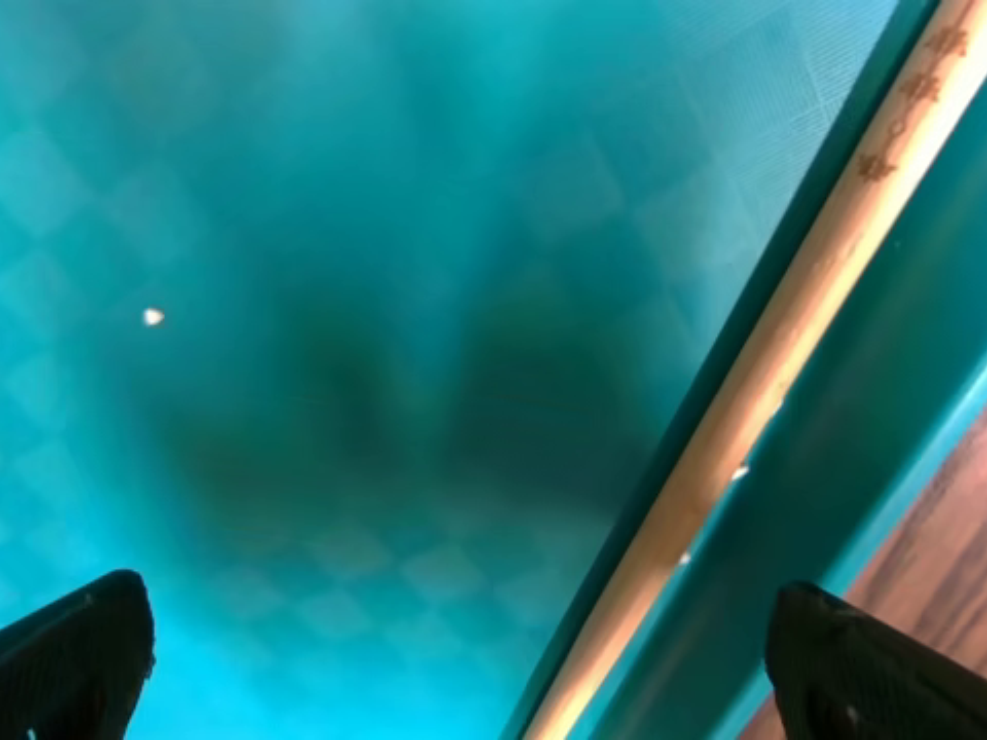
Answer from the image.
- fingertips to the thin wooden chopstick at pixel (790,352) along approach axis: 1.2 centimetres
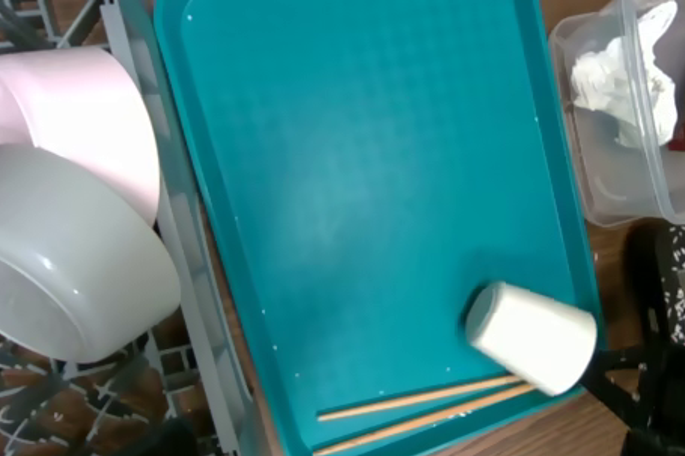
- fingertips to the pale bowl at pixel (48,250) along approach axis: 12.0 centimetres
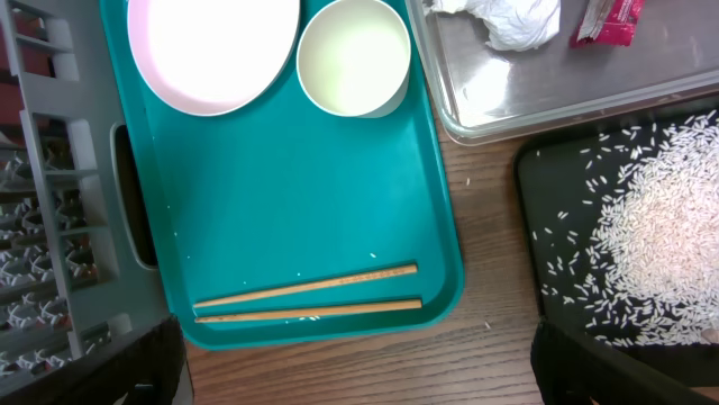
- fingertips to the red wrapper at pixel (608,17) along approach axis: 18.6 centimetres
